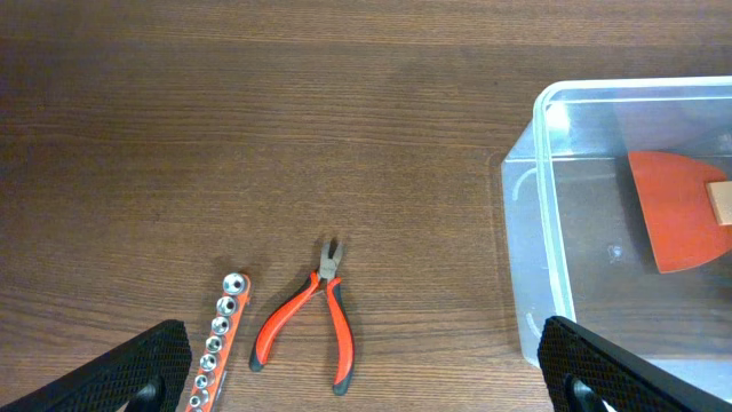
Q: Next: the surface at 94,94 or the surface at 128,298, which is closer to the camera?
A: surface at 128,298
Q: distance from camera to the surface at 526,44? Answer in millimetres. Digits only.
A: 348
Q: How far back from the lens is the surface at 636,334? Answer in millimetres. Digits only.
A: 278
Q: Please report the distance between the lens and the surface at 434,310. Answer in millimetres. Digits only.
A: 285
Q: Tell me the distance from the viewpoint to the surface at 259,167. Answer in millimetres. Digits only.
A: 318
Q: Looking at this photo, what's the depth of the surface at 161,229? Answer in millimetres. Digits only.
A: 305
